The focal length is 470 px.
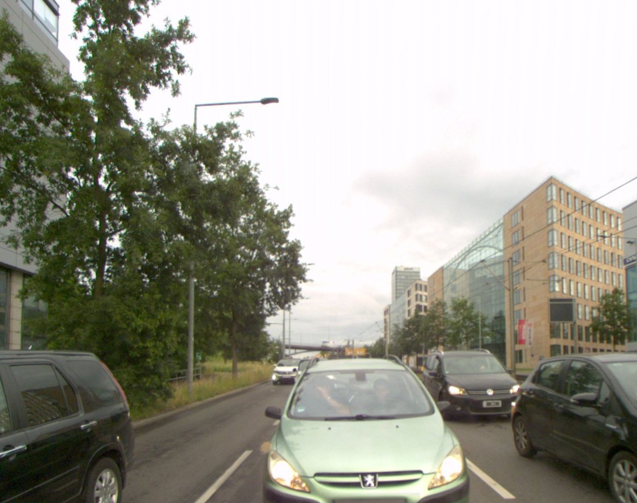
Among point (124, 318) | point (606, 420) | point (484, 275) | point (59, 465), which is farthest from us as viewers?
point (484, 275)

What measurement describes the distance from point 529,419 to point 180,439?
7029 mm

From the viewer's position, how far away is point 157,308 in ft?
42.1

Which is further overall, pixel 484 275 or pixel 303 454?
pixel 484 275

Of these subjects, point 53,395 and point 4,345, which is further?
point 4,345

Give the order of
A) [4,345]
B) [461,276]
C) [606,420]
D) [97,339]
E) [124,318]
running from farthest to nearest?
[461,276] → [4,345] → [97,339] → [124,318] → [606,420]

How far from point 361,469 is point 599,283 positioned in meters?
87.2

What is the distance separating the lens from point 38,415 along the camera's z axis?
364 cm

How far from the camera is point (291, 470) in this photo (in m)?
3.42

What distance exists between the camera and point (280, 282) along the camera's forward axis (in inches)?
1065

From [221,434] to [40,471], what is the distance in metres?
6.94

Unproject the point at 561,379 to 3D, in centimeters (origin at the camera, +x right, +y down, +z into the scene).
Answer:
(307, 158, 553)

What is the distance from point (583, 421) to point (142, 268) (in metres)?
11.4

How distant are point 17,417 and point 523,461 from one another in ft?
19.8

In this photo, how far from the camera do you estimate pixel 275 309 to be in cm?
2745

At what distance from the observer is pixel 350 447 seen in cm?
368

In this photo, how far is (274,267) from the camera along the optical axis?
27716 millimetres

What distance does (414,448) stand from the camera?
3620mm

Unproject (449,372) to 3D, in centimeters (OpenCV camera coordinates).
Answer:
(347, 314, 1173)

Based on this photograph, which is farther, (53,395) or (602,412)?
(602,412)

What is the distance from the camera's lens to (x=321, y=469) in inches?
131

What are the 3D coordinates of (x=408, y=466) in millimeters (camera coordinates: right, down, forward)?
(701, 1632, 3300)

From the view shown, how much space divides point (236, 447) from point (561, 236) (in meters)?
73.5
